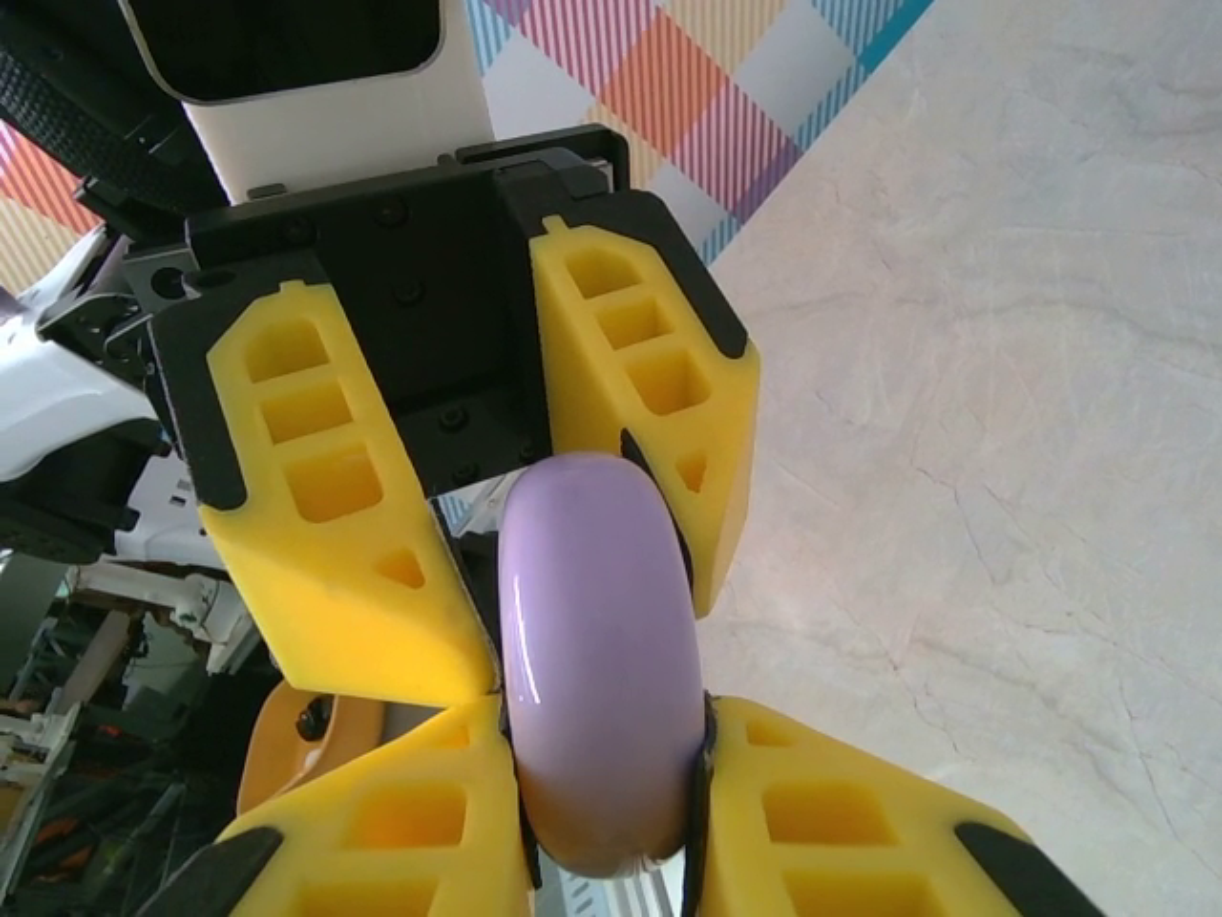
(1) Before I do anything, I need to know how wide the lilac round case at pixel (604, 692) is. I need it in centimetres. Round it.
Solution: 2 cm.
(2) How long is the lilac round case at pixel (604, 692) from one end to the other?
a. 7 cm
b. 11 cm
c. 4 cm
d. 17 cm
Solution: c.
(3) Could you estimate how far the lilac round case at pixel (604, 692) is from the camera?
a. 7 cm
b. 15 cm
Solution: a.
